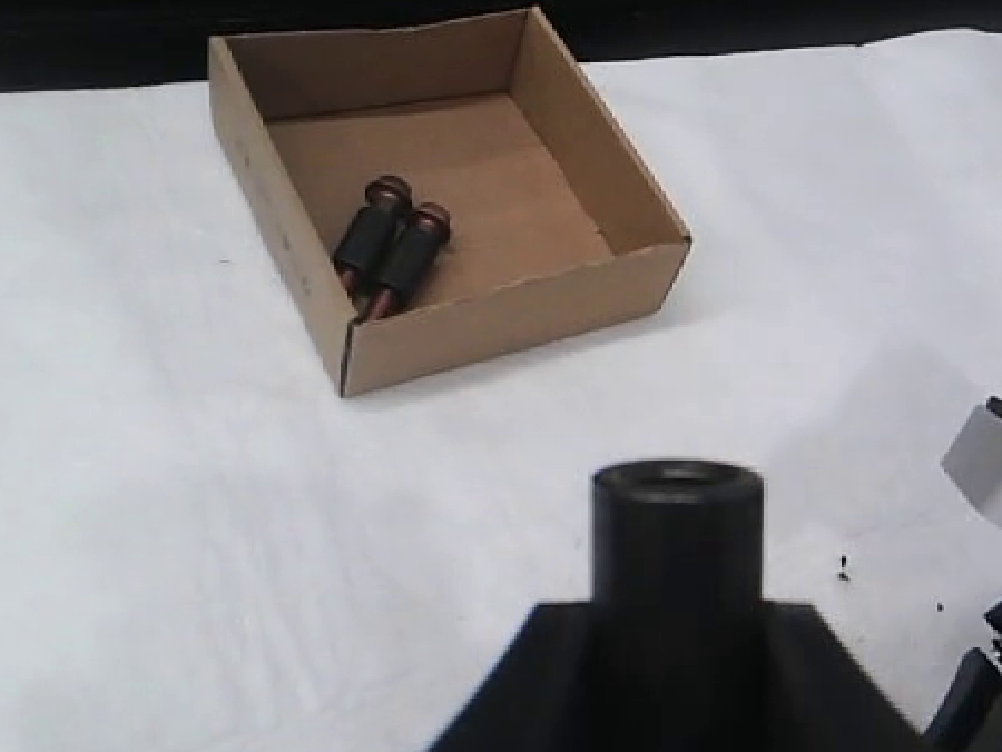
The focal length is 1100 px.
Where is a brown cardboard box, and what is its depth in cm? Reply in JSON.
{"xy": [475, 110], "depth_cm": 52.5}
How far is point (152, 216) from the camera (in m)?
0.438
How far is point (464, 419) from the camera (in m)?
0.429
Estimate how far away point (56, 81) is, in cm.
47.2
